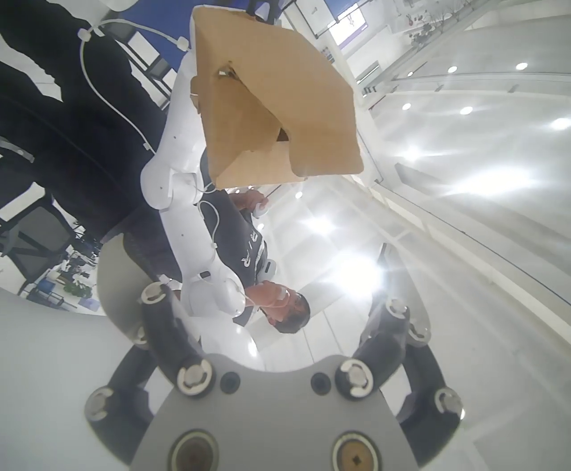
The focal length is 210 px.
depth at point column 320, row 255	6323 mm.
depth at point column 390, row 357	68 mm.
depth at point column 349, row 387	55 mm.
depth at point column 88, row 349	235 mm.
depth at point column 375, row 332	76 mm.
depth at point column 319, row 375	60 mm.
